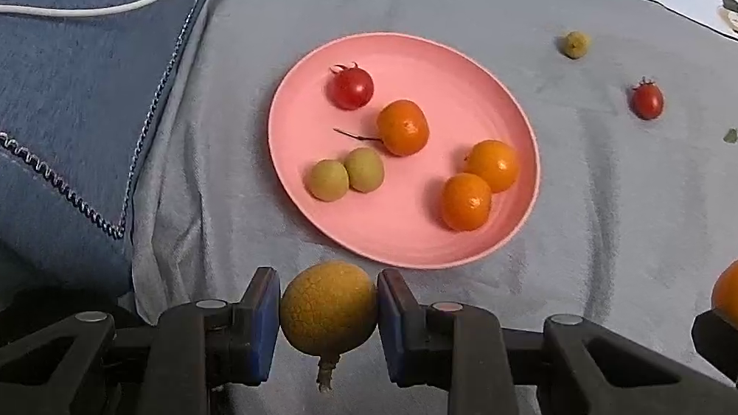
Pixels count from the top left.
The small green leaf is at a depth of 46.8 cm.
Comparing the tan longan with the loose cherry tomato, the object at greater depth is the loose cherry tomato.
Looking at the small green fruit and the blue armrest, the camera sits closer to the blue armrest.
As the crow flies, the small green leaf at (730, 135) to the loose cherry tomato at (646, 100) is 12.9 cm.
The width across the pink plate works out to 20.0 cm.
